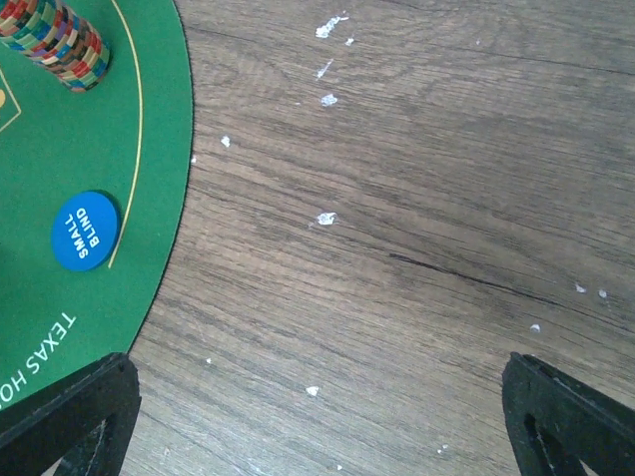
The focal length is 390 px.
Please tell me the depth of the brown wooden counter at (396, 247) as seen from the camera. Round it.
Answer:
19 centimeters
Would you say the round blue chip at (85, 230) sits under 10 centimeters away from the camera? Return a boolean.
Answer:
false
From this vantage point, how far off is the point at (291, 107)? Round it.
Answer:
22 centimeters
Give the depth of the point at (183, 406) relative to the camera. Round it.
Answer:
20 centimeters
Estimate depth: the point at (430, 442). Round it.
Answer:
17 centimeters
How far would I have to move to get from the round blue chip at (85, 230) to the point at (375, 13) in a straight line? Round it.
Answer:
21 centimeters
